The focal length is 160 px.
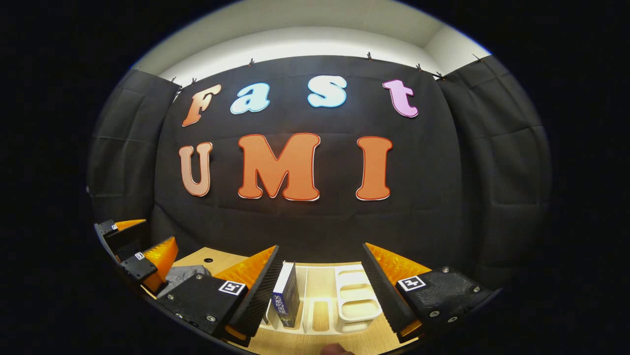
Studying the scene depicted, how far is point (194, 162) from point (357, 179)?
2.748 feet

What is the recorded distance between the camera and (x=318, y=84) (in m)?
0.627

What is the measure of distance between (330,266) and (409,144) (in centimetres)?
75.8

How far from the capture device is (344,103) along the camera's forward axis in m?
0.622

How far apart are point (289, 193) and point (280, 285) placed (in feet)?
1.465

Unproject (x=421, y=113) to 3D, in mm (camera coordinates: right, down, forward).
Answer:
(550, -400, 609)

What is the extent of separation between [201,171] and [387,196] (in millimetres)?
923

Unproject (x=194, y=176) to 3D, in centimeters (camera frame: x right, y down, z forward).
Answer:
(-66.0, -2.9, 67.2)

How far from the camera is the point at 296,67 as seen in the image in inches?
24.75

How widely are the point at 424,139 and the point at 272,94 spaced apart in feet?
2.582

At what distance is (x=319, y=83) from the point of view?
627 millimetres

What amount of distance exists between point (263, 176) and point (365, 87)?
0.684 meters

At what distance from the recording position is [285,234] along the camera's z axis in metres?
0.687

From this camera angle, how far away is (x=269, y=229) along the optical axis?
689mm

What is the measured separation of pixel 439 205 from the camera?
0.632 metres

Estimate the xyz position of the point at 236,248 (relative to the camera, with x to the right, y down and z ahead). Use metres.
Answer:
(-0.430, 0.413, 0.712)

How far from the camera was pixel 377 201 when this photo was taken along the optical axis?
0.648m

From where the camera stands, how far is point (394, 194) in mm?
641
